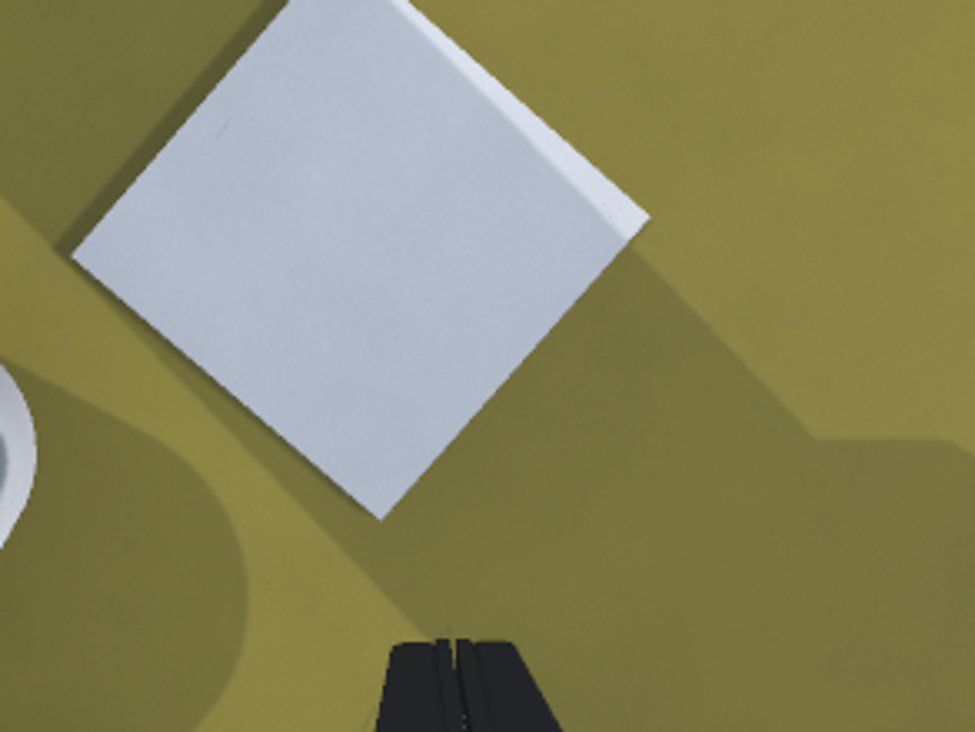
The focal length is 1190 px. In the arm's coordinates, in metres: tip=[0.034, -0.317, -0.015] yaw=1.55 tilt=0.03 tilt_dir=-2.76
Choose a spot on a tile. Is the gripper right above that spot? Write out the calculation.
Tile: pixel (361, 234)
Spot straight below the gripper: (429, 507)
Error right in the image: about -0.012 m
Error up in the image: about 0.049 m
Image right, in the arm's axes = (cos(yaw), sin(yaw)) = (cos(1.55), sin(1.55)) = (0.021, 1.000)
Image up, in the arm's axes = (-sin(yaw), cos(yaw)) = (-1.000, 0.021)
Move = error right * image right + error up * image up = -0.012 * (0.021, 1.000) + 0.049 * (-1.000, 0.021) = (-0.049, -0.011) m
New position = tip + move = (0.034, -0.317) + (-0.049, -0.011) = (-0.015, -0.328) m
Distance to move = sqrt((-0.049)^2 + (-0.011)^2) = 0.050 m
Lined up (within 0.02 m)? 0.050 >= 0.02, so no
